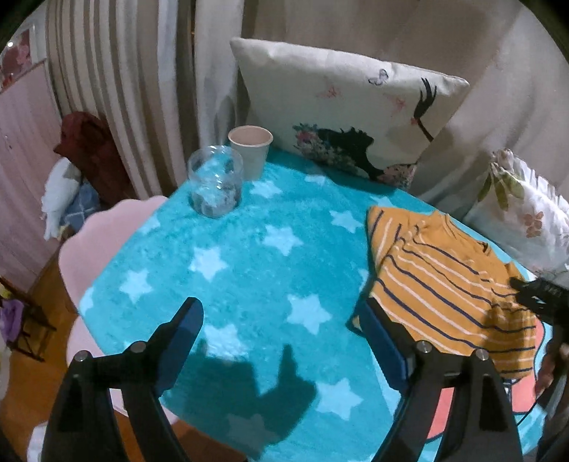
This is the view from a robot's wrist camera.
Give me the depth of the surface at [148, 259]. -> 0.284 m.
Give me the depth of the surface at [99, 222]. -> 0.512 m.
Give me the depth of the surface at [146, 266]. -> 0.276 m.
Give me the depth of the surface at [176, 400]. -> 0.177 m.
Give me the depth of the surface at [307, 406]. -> 0.189 m.
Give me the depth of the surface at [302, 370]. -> 0.216 m.
